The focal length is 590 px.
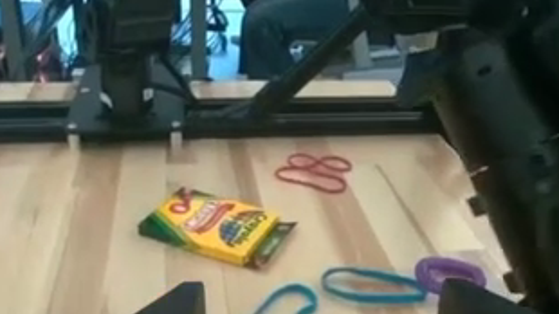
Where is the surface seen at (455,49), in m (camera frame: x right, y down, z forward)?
(0.076, -0.046, 0.258)

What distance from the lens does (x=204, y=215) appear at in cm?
49.2

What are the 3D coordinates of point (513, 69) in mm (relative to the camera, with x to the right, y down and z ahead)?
(96, -35, 243)

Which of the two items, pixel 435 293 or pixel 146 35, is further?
pixel 146 35

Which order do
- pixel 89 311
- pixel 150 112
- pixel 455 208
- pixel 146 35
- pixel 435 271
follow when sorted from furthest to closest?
pixel 150 112, pixel 146 35, pixel 455 208, pixel 435 271, pixel 89 311

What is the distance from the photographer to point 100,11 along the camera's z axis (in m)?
0.564

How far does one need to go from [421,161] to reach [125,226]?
0.320 meters

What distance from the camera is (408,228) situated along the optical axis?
0.509 metres

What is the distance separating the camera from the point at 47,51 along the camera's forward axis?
2413 mm

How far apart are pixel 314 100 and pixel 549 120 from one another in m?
0.495

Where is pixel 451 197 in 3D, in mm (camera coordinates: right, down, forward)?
(166, 40, 563)

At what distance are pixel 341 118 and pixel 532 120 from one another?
44.6 cm

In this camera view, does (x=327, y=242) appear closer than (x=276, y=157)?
Yes

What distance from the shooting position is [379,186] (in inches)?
22.65

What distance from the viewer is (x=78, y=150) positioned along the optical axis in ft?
2.018

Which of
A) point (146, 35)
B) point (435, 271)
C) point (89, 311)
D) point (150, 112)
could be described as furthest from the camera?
point (150, 112)

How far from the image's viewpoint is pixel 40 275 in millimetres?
426

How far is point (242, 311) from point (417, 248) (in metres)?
0.164

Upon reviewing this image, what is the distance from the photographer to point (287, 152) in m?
0.633

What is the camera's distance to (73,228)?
0.485m

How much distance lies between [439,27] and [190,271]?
26.8 cm

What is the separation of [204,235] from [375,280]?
5.47 inches

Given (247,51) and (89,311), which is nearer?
(89,311)
